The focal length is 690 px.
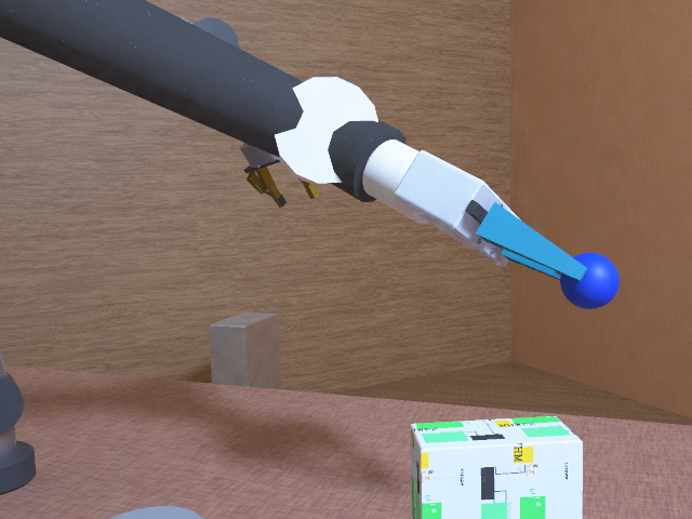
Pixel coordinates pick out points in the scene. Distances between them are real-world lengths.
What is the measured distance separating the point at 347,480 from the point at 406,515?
101 millimetres

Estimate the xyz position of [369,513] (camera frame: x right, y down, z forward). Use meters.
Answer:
(0.023, 0.248, 0.675)

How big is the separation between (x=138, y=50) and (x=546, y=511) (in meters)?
0.403

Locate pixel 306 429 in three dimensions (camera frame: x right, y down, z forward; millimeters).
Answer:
(-52, 225, 914)

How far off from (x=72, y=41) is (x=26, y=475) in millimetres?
510

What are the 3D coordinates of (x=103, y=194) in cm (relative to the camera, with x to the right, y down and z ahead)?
(-96.8, -26.1, 278.7)

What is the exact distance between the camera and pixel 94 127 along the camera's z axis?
275.2cm

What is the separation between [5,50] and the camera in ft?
8.515

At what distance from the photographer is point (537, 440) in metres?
0.361

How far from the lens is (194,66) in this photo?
51.8 cm

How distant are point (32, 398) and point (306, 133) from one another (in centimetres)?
77.1

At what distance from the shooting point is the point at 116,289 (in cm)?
283.9

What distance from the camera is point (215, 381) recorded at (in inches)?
88.89

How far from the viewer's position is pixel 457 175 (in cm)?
47.6

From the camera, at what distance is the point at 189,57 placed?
1.689 ft

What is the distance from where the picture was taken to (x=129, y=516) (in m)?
0.388
